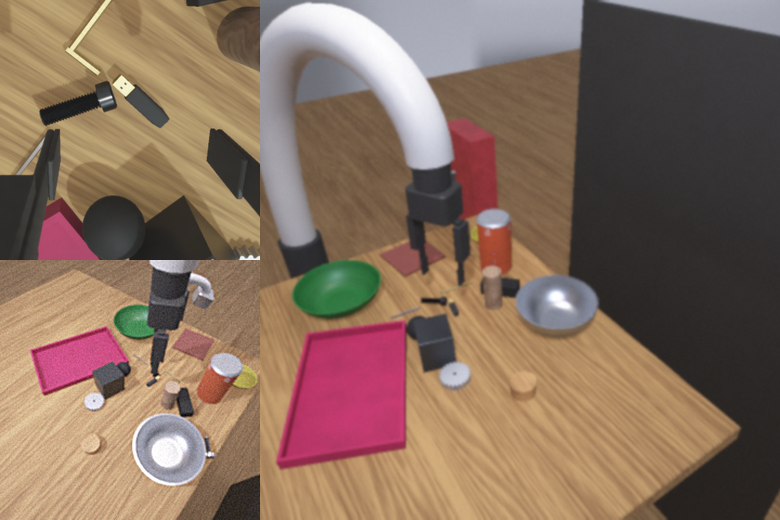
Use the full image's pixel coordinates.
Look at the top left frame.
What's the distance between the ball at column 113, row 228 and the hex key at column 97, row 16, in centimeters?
13.0
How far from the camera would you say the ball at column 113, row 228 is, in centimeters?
21.7
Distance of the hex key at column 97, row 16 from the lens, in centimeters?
20.4
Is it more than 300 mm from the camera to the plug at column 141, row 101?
Nope.
